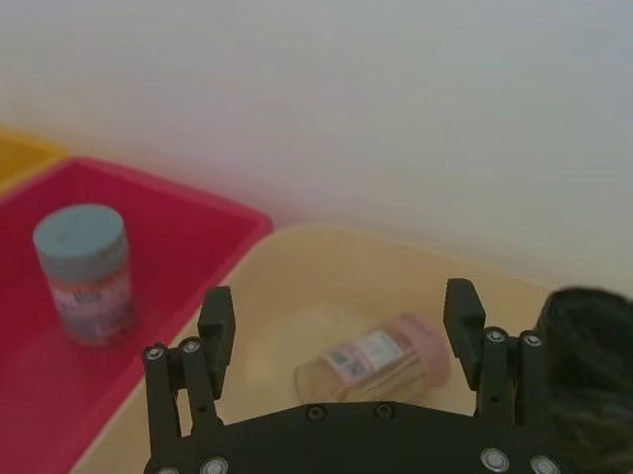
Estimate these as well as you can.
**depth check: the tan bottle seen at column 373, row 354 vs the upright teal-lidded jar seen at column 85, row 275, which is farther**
The upright teal-lidded jar.

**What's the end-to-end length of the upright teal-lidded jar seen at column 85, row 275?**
3.4 in.

